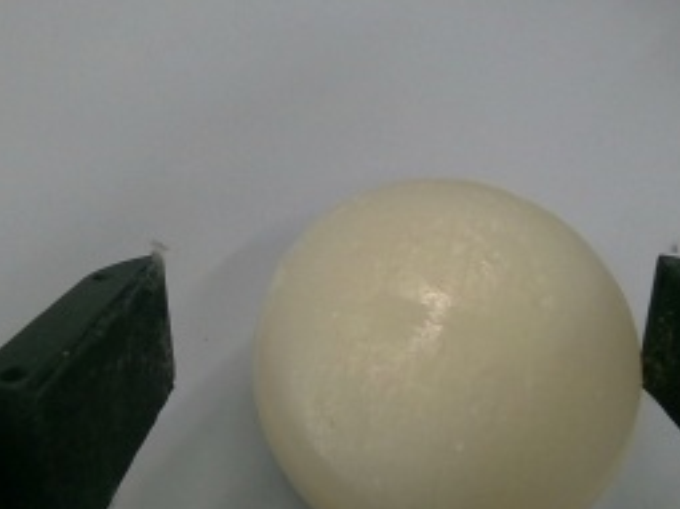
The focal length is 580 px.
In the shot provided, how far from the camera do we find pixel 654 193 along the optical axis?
14.9 cm

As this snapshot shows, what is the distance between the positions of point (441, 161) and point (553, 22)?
6.7 centimetres

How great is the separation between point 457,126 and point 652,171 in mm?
53

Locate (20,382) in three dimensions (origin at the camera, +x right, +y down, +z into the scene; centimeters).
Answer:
(-3.4, 1.4, 6.2)

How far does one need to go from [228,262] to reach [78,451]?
73 mm

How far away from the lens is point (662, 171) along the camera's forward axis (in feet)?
0.498

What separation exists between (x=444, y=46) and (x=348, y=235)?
0.311ft

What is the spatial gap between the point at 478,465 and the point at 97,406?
2.11 inches

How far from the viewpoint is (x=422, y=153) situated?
154 mm

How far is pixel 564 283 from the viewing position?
0.097 metres

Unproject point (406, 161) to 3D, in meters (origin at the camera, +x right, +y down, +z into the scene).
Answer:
(0.018, -0.025, 0.153)

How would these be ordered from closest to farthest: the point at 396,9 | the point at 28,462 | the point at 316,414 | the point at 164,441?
1. the point at 28,462
2. the point at 316,414
3. the point at 164,441
4. the point at 396,9

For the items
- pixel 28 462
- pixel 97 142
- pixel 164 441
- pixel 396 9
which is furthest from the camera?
pixel 396 9

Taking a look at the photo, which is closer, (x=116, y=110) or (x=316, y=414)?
(x=316, y=414)

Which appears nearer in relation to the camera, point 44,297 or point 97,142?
point 44,297

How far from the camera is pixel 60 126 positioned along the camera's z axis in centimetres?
15.8

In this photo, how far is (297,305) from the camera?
0.100 metres

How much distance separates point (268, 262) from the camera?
138 millimetres

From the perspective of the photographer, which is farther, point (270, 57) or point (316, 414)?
point (270, 57)

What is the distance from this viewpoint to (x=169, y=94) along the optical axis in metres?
0.163

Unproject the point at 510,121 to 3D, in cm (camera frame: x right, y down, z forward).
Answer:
(4.7, -3.7, 16.0)

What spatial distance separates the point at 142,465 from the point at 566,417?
0.081 m

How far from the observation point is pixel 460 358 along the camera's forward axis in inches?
3.52
